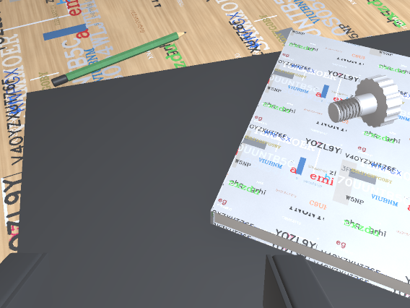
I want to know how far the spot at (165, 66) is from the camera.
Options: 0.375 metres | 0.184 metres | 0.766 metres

0.375 metres

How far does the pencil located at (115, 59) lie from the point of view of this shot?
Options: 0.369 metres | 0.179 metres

0.369 metres

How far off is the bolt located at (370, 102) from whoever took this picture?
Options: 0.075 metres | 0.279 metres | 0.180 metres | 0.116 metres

0.279 metres

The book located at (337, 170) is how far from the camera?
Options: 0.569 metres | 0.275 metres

0.275 metres

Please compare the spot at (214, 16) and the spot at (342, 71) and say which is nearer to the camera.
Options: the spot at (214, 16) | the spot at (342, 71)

the spot at (342, 71)

